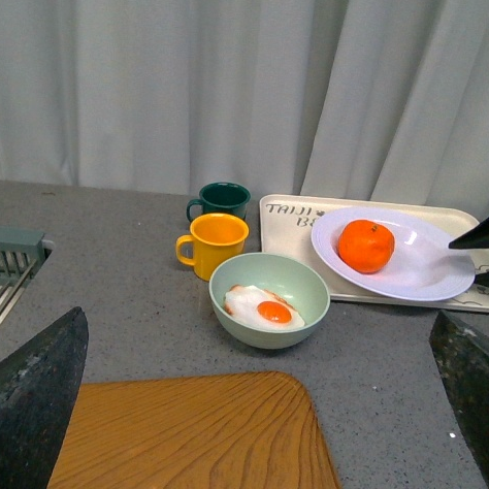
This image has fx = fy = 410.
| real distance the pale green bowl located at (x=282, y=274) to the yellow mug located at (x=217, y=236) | 11.2 centimetres |
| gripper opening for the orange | 7.2 centimetres |
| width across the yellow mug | 8.9 centimetres |
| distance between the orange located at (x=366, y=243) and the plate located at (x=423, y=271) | 11.9 centimetres |
